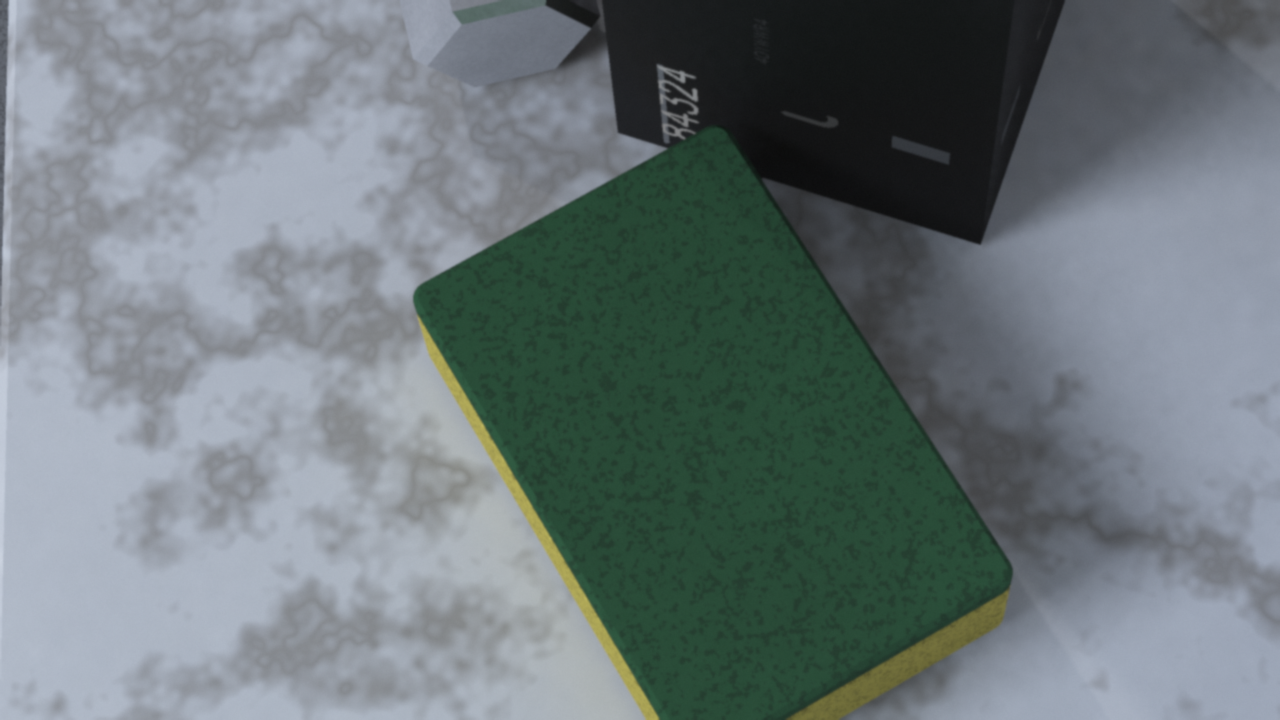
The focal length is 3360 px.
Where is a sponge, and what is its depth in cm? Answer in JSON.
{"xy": [712, 447], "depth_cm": 58.4}
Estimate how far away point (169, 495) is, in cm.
61.6
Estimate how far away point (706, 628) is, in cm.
57.3
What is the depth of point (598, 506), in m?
0.581
